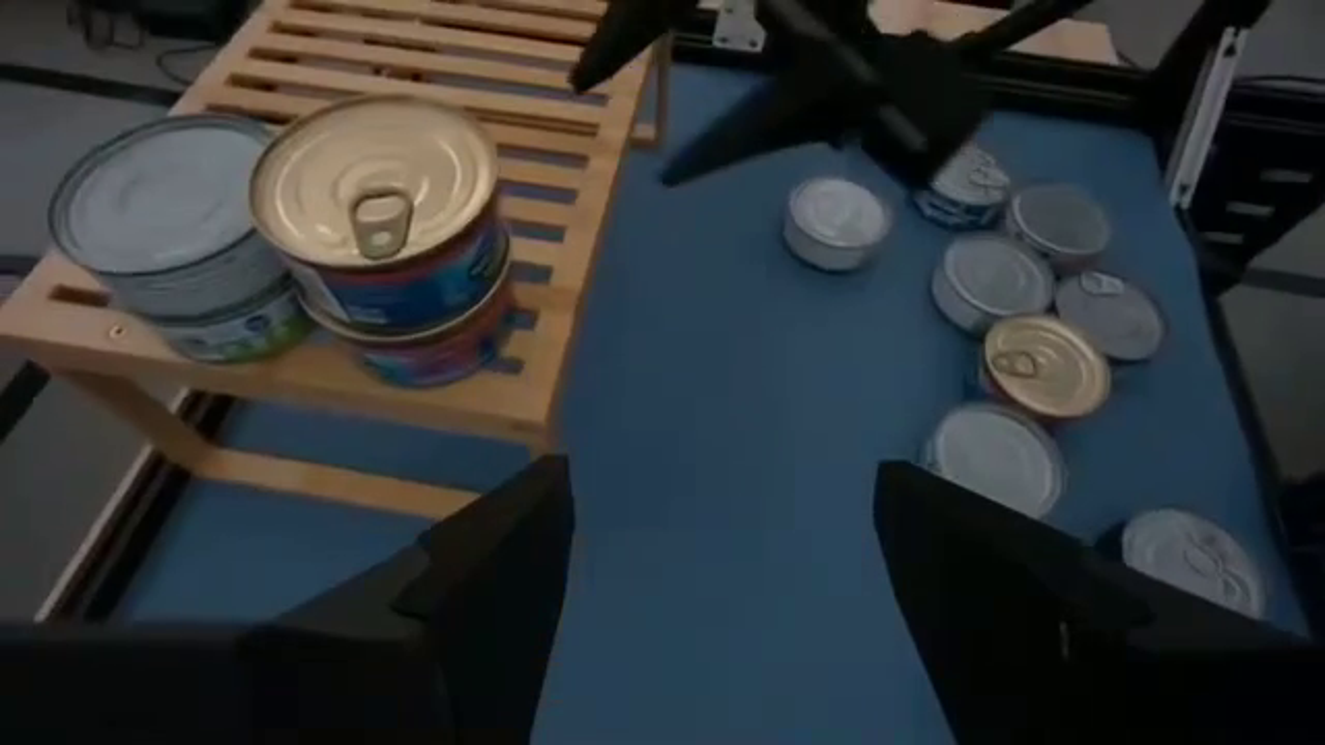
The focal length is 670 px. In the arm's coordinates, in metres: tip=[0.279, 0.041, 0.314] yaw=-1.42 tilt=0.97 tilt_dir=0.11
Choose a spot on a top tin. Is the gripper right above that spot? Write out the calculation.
Top tin: at (1046, 365)
Going straight down, the gripper lands: below the picture
Error right in the picture ≈ 0.264 m
Error up in the picture ≈ 0.227 m
Picture right, in the arm's axes = (cos(yaw), sin(yaw)) = (cos(-1.42), sin(-1.42)) = (0.150, -0.989)
Picture up, in the arm's axes = (-sin(yaw), cos(yaw)) = (0.989, 0.150)
Move = error right × picture right + error up × picture up = 0.264 × (0.150, -0.989) + 0.227 × (0.989, 0.150) = (0.264, -0.227) m
New position = tip + move = (0.279, 0.041) + (0.264, -0.227) = (0.543, -0.186) m
Length of the move = √(0.264² + (-0.227)²) = 0.348 m
Lined up (within 0.02 m)? 0.348 ≥ 0.02, so no
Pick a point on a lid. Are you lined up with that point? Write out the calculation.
Lid: at (375, 176)
Going straight down, the gripper lands: below the picture
Error right in the picture ≈ -0.110 m
Error up in the picture ≈ 0.145 m
Picture right, in the arm's axes = (cos(yaw), sin(yaw)) = (cos(-1.42), sin(-1.42)) = (0.150, -0.989)
Picture up, in the arm's axes = (-sin(yaw), cos(yaw)) = (0.989, 0.150)
Move = error right × picture right + error up × picture up = -0.110 × (0.150, -0.989) + 0.145 × (0.989, 0.150) = (0.127, 0.131) m
New position = tip + move = (0.279, 0.041) + (0.127, 0.131) = (0.406, 0.172) m
Length of the move = √(0.127² + 0.131²) = 0.182 m
Lined up (within 0.02 m)? 0.182 ≥ 0.02, so no
